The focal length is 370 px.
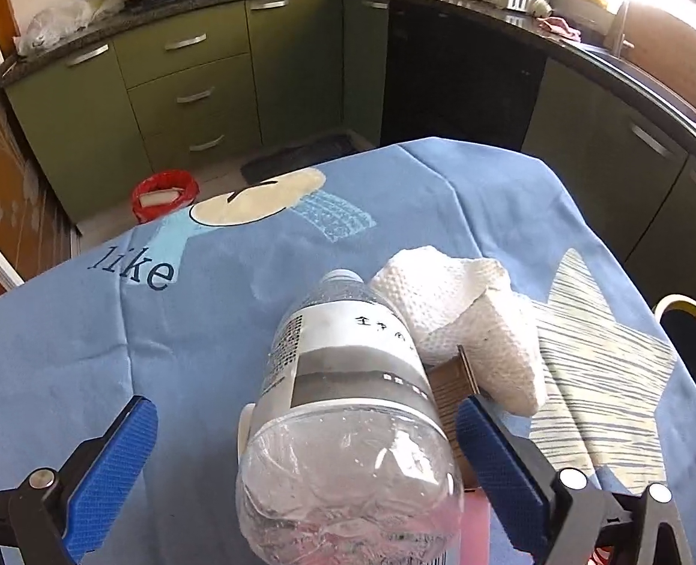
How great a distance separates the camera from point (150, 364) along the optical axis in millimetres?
202

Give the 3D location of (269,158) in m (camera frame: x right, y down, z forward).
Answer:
(-0.333, -0.555, 1.537)

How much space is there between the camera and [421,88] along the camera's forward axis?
1.138m

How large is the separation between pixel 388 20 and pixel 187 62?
2.381 ft

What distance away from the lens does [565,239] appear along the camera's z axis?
11.61 inches

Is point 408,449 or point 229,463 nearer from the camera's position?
point 408,449

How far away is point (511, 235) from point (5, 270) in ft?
3.145

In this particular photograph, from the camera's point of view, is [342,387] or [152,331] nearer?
[342,387]

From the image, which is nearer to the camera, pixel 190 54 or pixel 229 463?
pixel 229 463

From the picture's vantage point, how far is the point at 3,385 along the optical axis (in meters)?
0.173

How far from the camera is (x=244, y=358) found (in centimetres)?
21.2

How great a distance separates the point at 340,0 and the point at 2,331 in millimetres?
1529

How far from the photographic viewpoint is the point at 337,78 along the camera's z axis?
143.0 centimetres

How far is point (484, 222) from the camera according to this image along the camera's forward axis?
11.53 inches

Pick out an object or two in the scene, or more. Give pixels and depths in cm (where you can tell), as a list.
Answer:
- small red bin [164,192]: 114.3 cm
- brown tray [449,390]: 15.1 cm
- clear plastic bottle [347,432]
- blue-clothed table [65,336]: 20.4 cm
- crumpled white paper towel [467,312]

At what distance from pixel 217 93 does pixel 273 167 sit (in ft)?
1.352

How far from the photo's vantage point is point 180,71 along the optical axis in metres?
1.055

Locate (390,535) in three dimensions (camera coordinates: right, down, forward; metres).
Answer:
(0.014, 0.068, 0.082)
